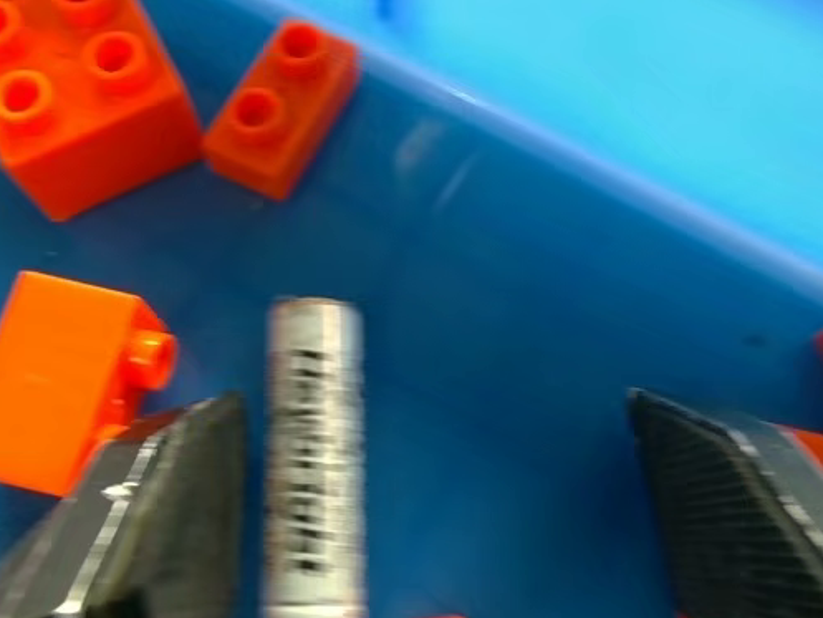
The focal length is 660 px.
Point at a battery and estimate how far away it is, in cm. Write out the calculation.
Pixel: (315, 564)
Endpoints: (269, 463), (361, 463)
Size in pixels = 361 - 269 = 92 px
Physical size ≈ 1.4 cm
Depth = focal length · physical size / size in pixels = 660 · 1.4 / 92 = 10.0 cm
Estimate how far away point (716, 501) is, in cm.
7.6
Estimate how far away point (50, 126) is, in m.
0.103
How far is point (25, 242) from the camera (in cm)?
11.6
